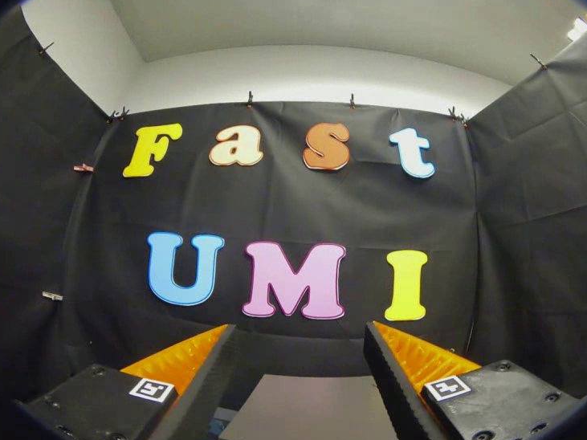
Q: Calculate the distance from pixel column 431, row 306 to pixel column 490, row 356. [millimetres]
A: Roughly 358 millimetres.
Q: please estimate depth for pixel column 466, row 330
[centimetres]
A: Roughly 77.5 centimetres.
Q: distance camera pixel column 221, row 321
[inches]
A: Roughly 33.5 inches.
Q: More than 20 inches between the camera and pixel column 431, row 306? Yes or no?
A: Yes.
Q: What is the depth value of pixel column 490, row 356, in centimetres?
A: Roughly 62.0 centimetres.
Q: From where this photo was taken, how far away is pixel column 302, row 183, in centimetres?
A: Roughly 101.6 centimetres.
